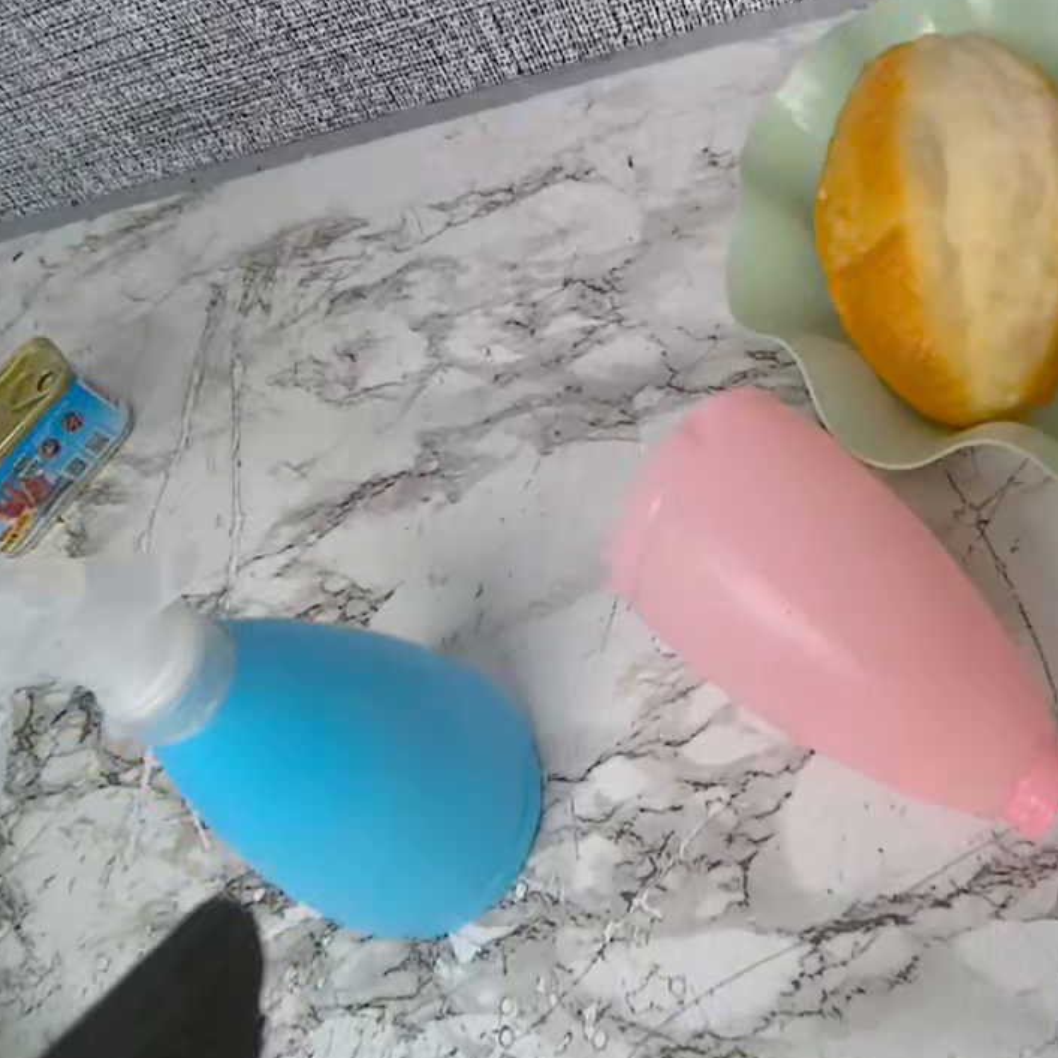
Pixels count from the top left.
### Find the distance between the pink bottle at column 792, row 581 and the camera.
About 11.2 inches.

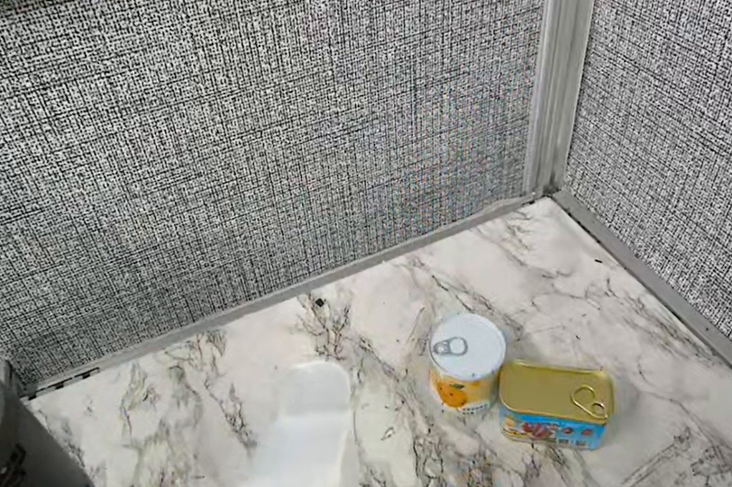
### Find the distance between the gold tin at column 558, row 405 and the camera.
About 21.8 inches.

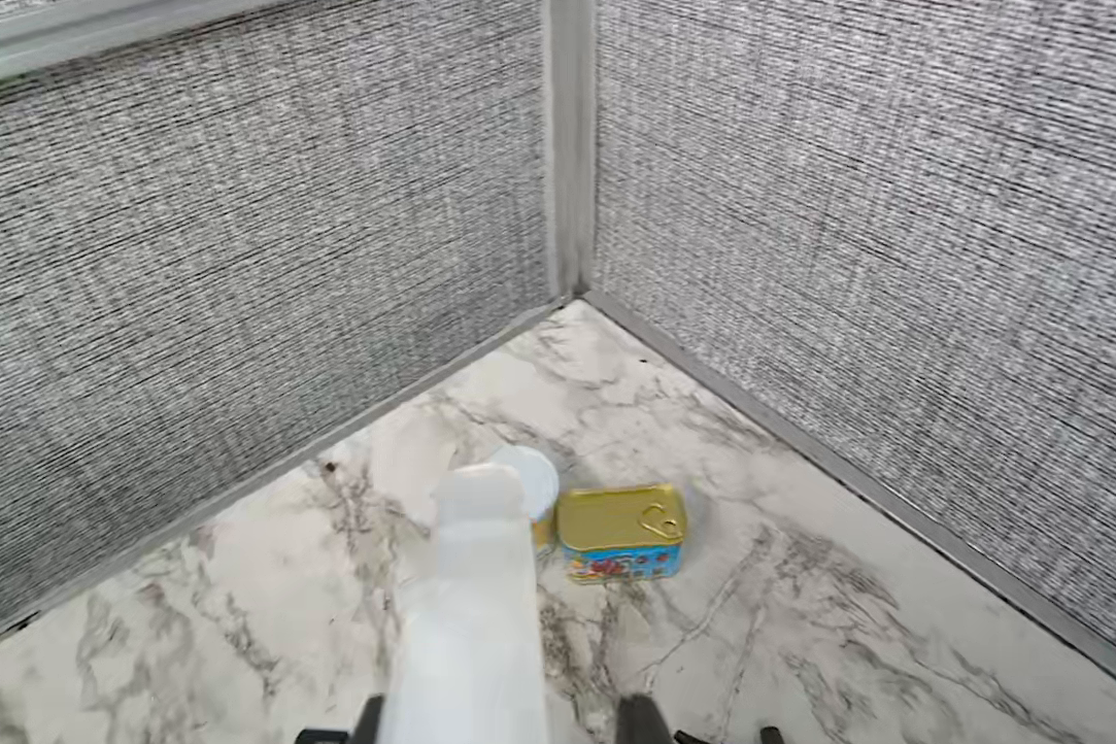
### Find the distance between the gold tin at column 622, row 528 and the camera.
About 21.3 inches.

